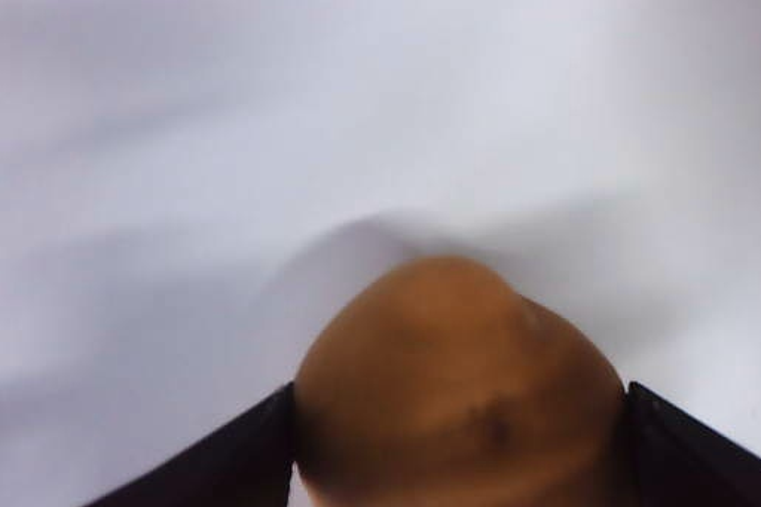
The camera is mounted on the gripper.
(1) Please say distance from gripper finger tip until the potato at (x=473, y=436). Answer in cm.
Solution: Approximately 2.2 centimetres.
